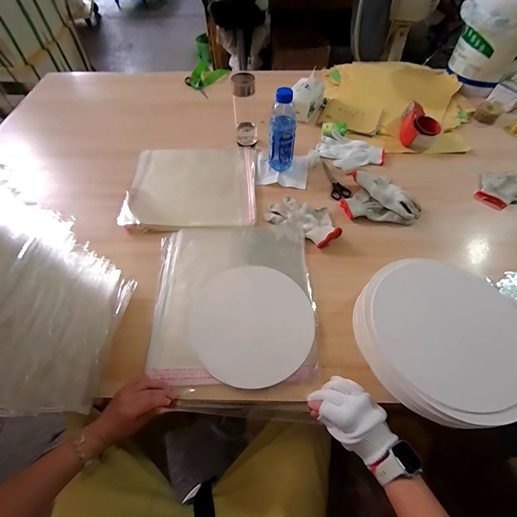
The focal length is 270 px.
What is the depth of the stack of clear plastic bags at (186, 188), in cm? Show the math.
Edges: (126, 192), (255, 188)
Actual span ~ 35.6 cm
Span in the image = sqrt((255 - 126)**2 + (192 - 188)**2) = 129 px
Distance from the camera = focal length * actual span / span in the image = 270 * 35.6 / 129 = 74.5 cm
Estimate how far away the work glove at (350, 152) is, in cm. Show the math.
Edges: (321, 139), (383, 163)
Actual span ~ 20.0 cm
Span in the image = sqrt((383 - 321)**2 + (163 - 139)**2) = 66 px
Distance from the camera = focal length * actual span / span in the image = 270 * 20.0 / 66 = 81.8 cm
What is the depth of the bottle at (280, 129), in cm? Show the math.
Edges: (284, 86), (280, 172)
Actual span ~ 22.8 cm
Span in the image = sqrt((284 - 280)**2 + (172 - 86)**2) = 86 px
Distance from the camera = focal length * actual span / span in the image = 270 * 22.8 / 86 = 71.6 cm
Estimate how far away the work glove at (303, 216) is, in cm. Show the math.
Edges: (273, 203), (338, 237)
Actual span ~ 18.1 cm
Span in the image = sqrt((338 - 273)**2 + (237 - 203)**2) = 73 px
Distance from the camera = focal length * actual span / span in the image = 270 * 18.1 / 73 = 66.9 cm
